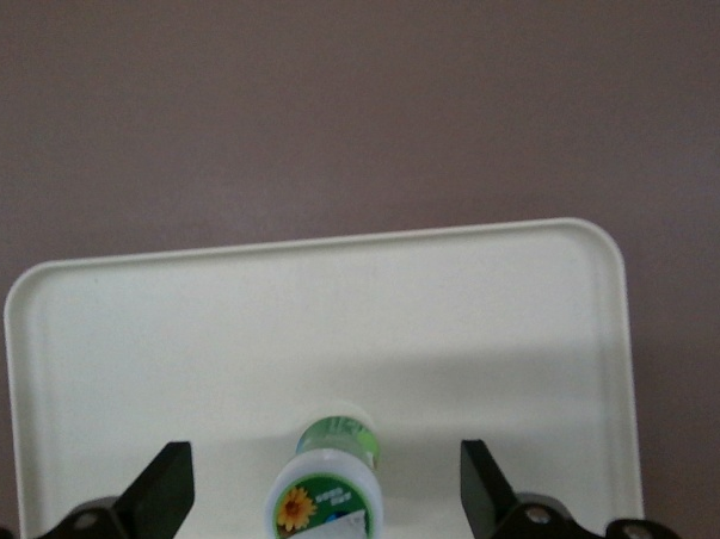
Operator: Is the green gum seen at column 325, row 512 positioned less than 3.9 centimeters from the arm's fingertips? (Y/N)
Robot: N
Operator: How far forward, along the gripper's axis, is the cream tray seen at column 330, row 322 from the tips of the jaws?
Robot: 14.2 centimeters
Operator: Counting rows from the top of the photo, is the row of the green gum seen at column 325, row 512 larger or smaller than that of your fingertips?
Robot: larger
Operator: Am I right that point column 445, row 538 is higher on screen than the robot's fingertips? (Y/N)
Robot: N
